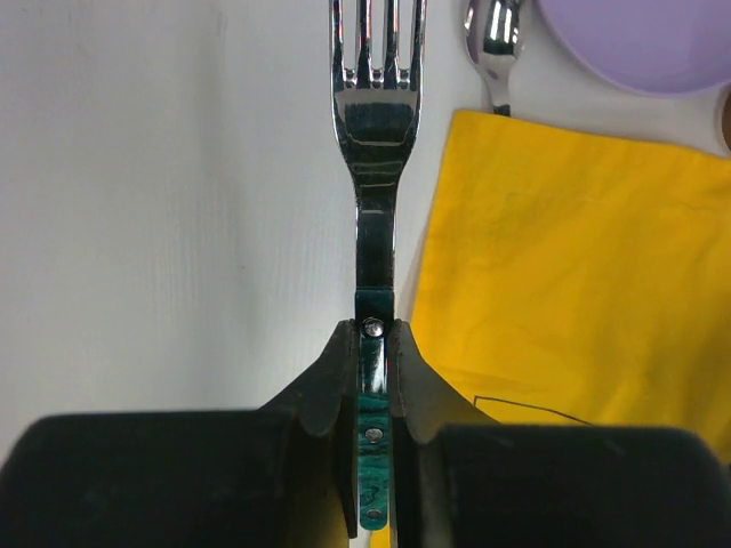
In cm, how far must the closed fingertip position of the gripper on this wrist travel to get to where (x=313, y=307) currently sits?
15.7

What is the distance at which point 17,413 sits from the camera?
0.293 meters

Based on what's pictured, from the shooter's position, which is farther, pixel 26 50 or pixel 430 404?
pixel 26 50

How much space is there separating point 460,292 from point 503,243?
0.144ft

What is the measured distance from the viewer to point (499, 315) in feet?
1.035

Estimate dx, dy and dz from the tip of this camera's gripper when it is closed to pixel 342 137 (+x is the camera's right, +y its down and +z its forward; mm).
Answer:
(-9, -56, -30)

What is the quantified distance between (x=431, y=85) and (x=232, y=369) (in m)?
0.228

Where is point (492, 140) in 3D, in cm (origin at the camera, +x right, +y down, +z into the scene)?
(7.9, -8.7, 28.9)

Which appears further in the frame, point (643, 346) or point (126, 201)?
point (643, 346)

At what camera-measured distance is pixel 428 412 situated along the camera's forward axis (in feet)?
0.246

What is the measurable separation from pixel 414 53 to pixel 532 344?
0.851 feet

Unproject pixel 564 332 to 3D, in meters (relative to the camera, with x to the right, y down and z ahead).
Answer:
(0.142, 0.043, 0.326)

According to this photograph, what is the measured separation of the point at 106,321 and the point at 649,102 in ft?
1.276

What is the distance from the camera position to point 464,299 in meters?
0.309

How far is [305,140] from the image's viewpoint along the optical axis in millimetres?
278

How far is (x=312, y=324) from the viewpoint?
304 millimetres

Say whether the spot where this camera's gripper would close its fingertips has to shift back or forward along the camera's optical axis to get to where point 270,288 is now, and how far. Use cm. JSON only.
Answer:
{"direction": "forward", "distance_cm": 14.6}

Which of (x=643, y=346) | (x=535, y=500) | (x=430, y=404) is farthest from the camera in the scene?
(x=643, y=346)

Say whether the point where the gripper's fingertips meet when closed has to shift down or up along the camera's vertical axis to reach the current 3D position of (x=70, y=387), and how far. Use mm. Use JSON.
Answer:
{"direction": "down", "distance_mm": 56}

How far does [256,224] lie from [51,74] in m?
0.142

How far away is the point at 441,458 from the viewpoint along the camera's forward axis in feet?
0.145

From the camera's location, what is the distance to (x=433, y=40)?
27.4 centimetres

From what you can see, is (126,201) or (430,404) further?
(126,201)

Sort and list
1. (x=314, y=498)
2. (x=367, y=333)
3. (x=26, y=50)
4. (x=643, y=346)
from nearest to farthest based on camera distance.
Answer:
(x=314, y=498) < (x=367, y=333) < (x=26, y=50) < (x=643, y=346)

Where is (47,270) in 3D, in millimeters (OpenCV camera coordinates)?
(-203, -3, 276)

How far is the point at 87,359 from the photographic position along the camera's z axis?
11.46 inches

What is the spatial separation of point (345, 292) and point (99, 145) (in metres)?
0.175
